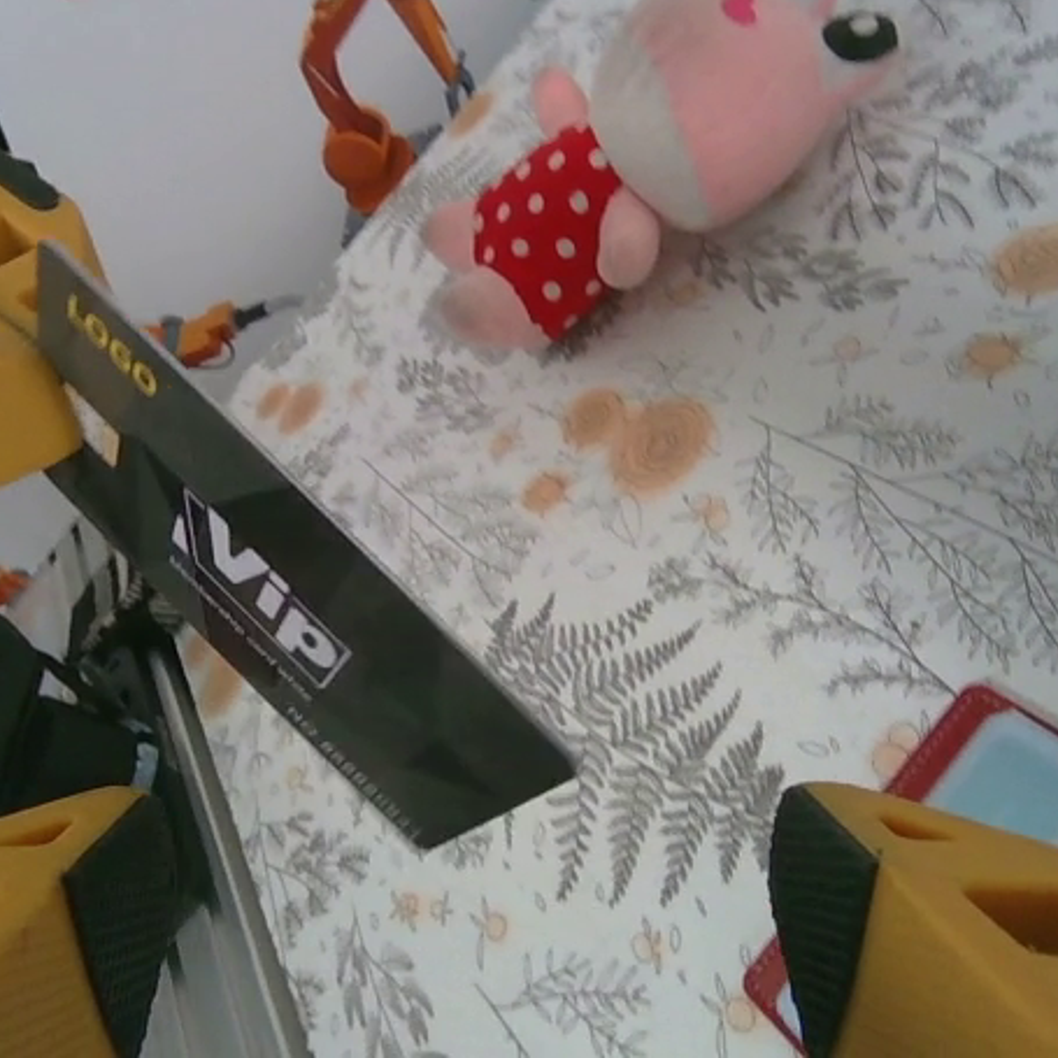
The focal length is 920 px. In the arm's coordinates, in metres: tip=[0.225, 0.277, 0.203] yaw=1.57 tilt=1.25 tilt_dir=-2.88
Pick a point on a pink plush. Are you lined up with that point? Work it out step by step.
Pink plush: at (675, 129)
Spot straight below the gripper: below the image
Offset right in the image ≈ 0.010 m
Offset up in the image ≈ 0.299 m
Image right, in the arm's axes = (cos(yaw), sin(yaw)) = (cos(1.57), sin(1.57)) = (0.001, 1.000)
Image up, in the arm's axes = (-sin(yaw), cos(yaw)) = (-1.000, 0.001)
Move = offset right × image right + offset up × image up = 0.010 × (0.001, 1.000) + 0.299 × (-1.000, 0.001) = (-0.299, 0.010) m
New position = tip + move = (0.225, 0.277) + (-0.299, 0.010) = (-0.074, 0.287) m
Length of the move = √((-0.299)² + 0.010²) = 0.299 m
Lined up (within 0.02 m)? 0.299 ≥ 0.02, so no
